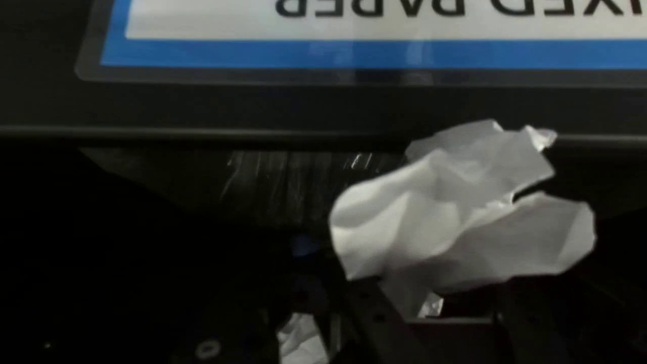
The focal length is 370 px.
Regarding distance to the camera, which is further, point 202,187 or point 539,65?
point 202,187

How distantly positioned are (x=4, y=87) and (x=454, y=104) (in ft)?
0.518

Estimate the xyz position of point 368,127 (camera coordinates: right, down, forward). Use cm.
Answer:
(1.5, -1.9, 12.3)

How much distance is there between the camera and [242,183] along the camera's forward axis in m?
0.436

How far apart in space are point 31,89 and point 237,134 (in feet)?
0.251

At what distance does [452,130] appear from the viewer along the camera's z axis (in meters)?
0.120

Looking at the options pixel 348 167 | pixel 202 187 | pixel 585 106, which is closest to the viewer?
pixel 585 106

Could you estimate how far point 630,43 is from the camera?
0.408 feet

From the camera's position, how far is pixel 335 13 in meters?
0.133

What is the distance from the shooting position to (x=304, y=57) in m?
0.130

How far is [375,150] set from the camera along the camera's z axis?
0.133 m

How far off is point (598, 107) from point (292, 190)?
0.406 metres

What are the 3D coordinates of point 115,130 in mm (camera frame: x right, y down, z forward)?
(-72, -19, 128)

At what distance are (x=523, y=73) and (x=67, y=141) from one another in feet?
0.530

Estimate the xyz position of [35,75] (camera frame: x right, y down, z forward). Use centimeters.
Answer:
(-10.4, -3.9, 13.3)

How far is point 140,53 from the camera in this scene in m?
0.133

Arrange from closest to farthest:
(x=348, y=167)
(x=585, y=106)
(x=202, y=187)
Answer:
(x=585, y=106) → (x=202, y=187) → (x=348, y=167)

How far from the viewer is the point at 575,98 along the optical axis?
0.121 meters

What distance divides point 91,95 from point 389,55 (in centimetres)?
10.5

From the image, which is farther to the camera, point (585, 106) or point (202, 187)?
point (202, 187)

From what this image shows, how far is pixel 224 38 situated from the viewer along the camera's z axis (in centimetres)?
13.3

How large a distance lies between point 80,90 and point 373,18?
0.107 metres

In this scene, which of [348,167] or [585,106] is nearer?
[585,106]
